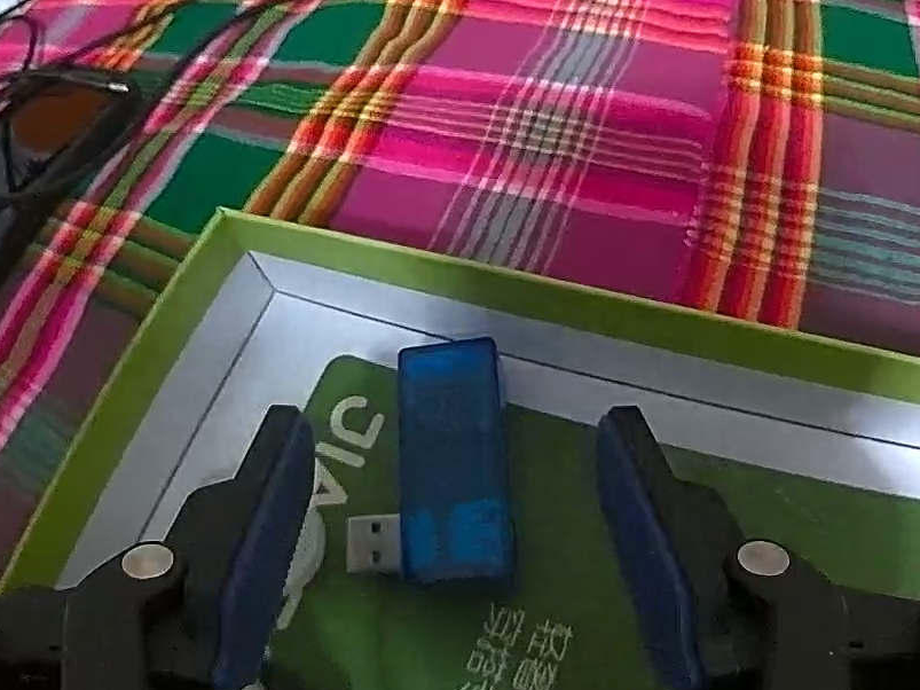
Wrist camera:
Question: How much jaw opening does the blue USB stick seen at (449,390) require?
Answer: 0.8 in

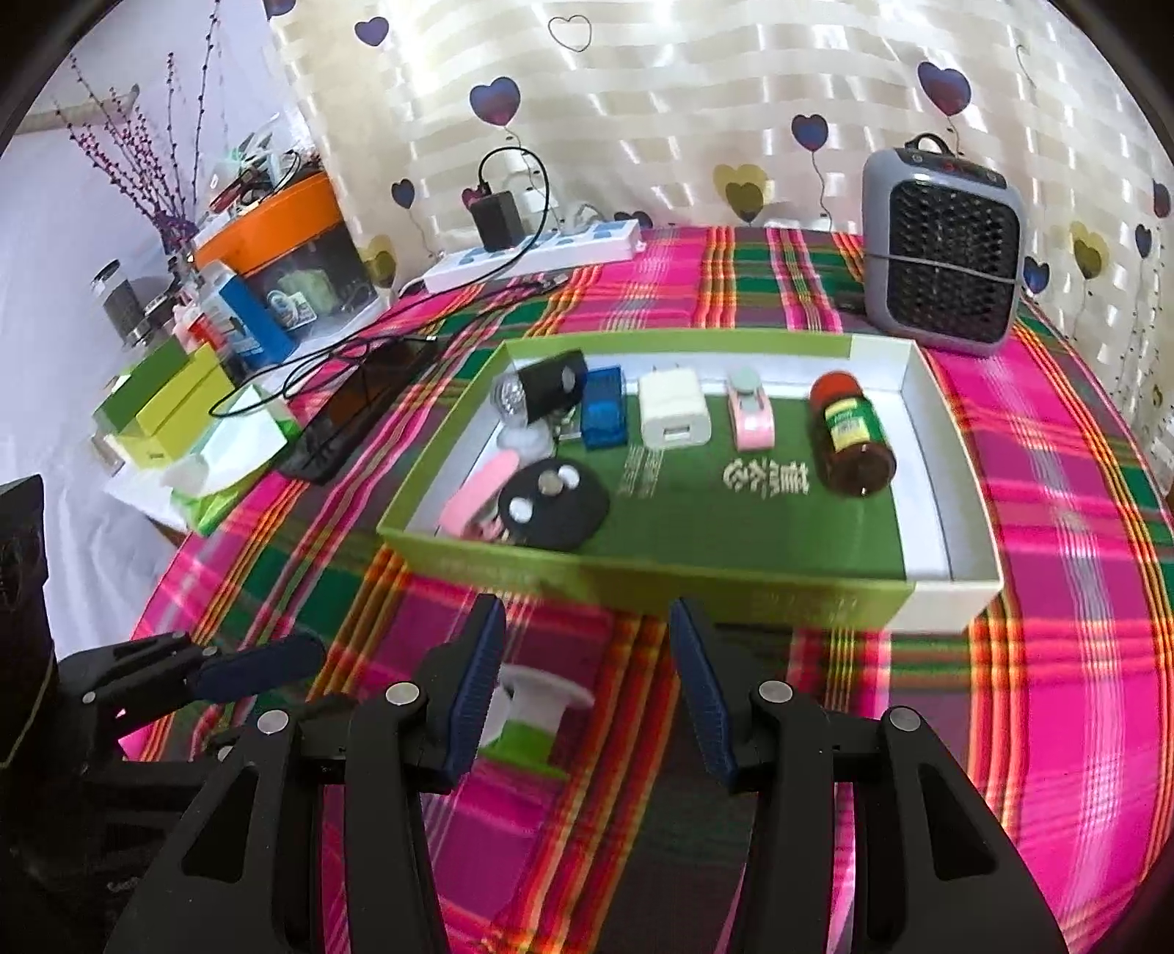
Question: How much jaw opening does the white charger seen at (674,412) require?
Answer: 1.2 in

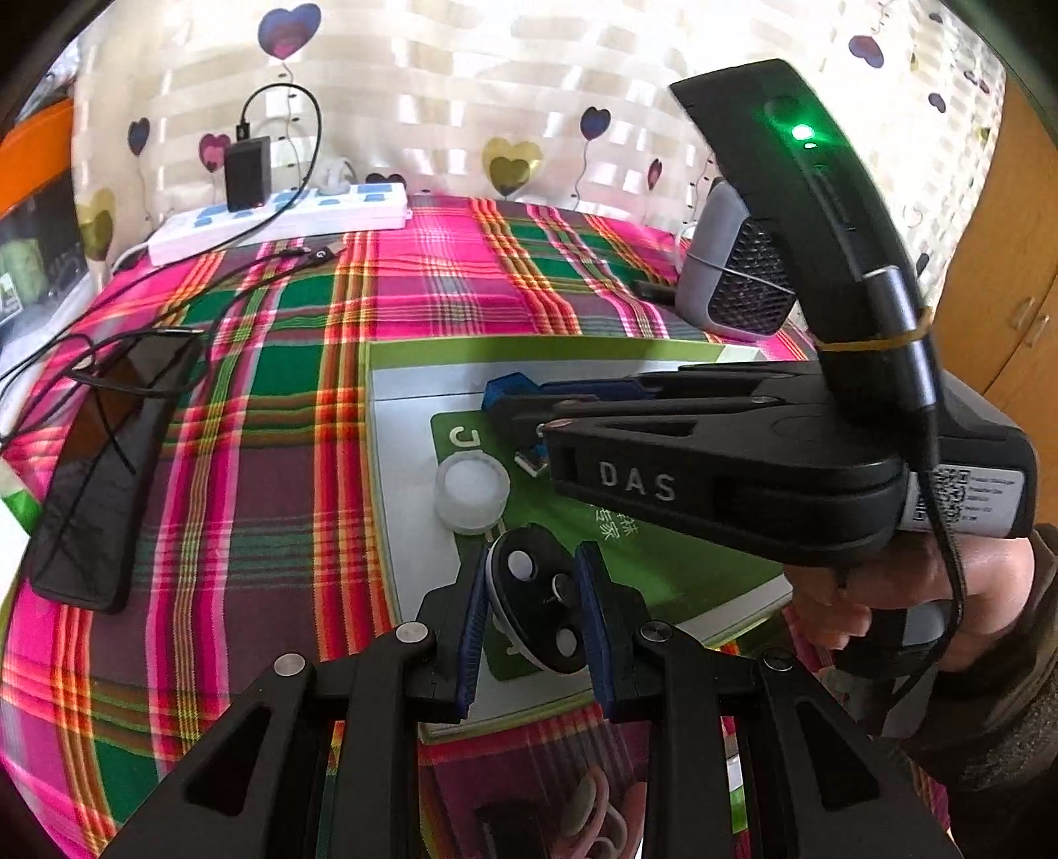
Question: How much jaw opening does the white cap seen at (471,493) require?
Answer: 1.0 in

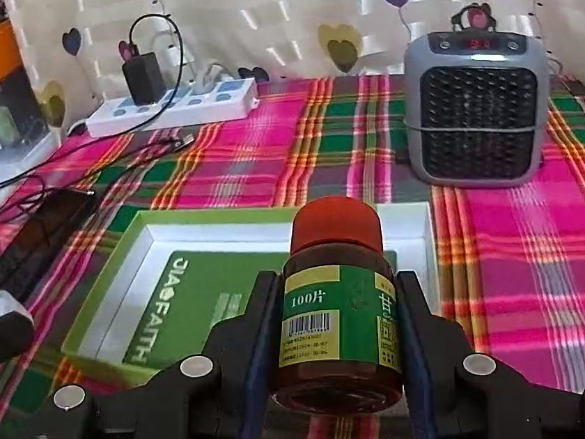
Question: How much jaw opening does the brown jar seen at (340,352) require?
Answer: 1.0 in

